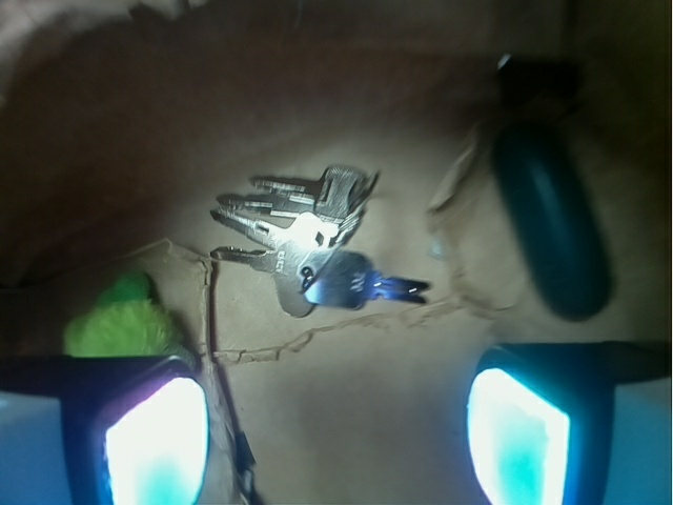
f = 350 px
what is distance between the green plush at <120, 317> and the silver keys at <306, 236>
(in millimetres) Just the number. 78
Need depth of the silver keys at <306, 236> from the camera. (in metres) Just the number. 0.148
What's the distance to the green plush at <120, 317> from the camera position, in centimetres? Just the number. 12.3
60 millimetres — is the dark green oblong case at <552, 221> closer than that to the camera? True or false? false
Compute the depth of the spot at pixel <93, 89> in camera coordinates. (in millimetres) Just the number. 103
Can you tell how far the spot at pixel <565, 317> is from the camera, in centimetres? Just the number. 12.4
